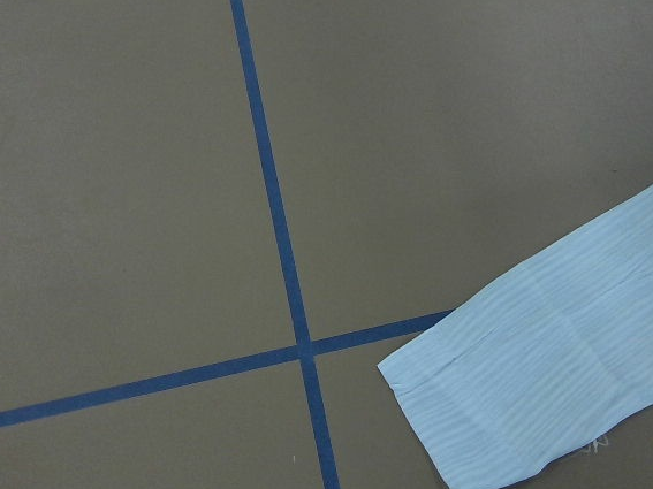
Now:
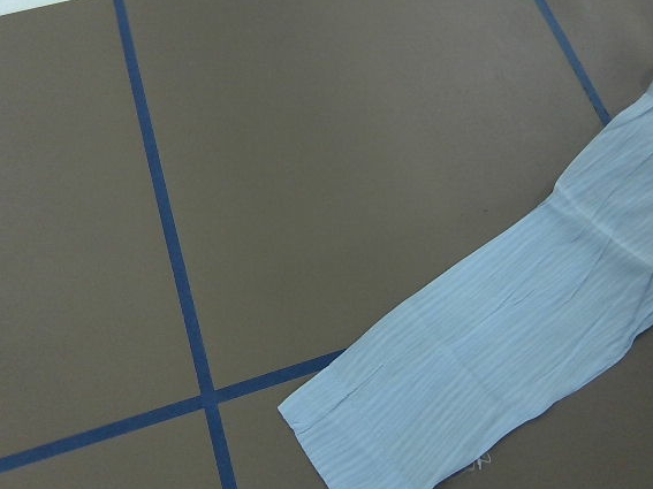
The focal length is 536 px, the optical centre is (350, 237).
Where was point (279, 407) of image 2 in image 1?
[379, 366]
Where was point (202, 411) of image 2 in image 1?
[297, 362]
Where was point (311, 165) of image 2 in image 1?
[422, 108]
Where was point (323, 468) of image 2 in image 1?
[424, 434]
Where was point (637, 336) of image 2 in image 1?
out of view
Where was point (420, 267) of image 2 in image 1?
[539, 228]
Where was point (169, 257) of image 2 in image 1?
[267, 197]
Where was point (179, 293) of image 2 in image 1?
[276, 237]
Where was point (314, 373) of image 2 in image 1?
[418, 332]
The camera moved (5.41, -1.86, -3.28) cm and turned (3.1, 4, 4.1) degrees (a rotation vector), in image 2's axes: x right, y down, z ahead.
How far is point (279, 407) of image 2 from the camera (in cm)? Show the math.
Same point in image 1: (379, 366)
Lens distortion: small
Without the rotation = (379, 366) rotated by (-3.1, -4, -4.1) degrees = (352, 396)
Shift in x = 352 - 279 = 73 px
Pixels from centre = 352 - 350 = 2 px
Depth = (focal length * move right - pixels from centre * move ahead) / shift = (536 * 5.41 - 2 * (-3.28)) / 73 = (2899.76 - (-6.56)) / 73 = 2906.32 / 73 = 39.8 cm
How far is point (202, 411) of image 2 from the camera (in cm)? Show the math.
Same point in image 1: (297, 362)
Lens distortion: small
Without the rotation = (297, 362) rotated by (-3.1, -4, -4.1) degrees = (268, 399)
Shift in x = 268 - 202 = 66 px
Pixels from centre = 268 - 350 = -82 px
Depth = (focal length * move right - pixels from centre * move ahead) / shift = (536 * 5.41 - (-82) * (-3.28)) / 66 = (2899.76 - 268.96) / 66 = 2630.8 / 66 = 39.9 cm
